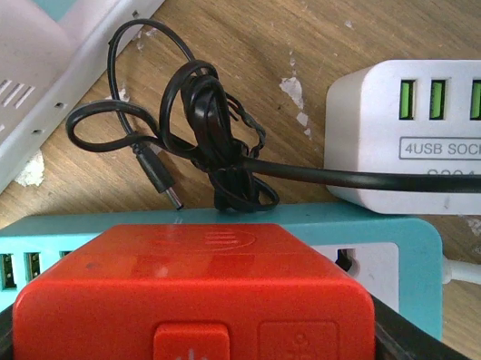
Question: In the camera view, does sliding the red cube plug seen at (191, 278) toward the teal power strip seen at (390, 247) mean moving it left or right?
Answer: right

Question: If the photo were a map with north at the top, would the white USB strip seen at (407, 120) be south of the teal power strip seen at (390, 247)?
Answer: no

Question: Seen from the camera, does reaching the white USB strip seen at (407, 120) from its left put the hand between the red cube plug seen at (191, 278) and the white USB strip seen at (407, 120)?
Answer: yes

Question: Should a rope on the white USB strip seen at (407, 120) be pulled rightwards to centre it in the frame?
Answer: no

